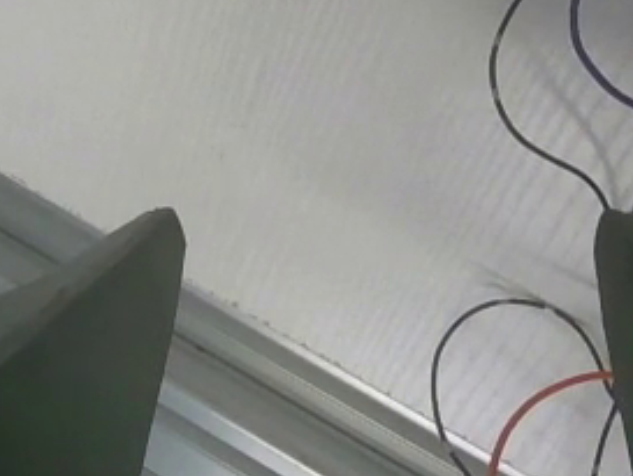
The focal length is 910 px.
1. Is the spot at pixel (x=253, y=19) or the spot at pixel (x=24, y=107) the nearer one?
the spot at pixel (x=253, y=19)
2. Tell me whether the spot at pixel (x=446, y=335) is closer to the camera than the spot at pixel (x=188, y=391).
yes
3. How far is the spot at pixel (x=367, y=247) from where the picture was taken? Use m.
approximately 0.272 m
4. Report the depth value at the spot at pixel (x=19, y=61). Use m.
approximately 0.290 m
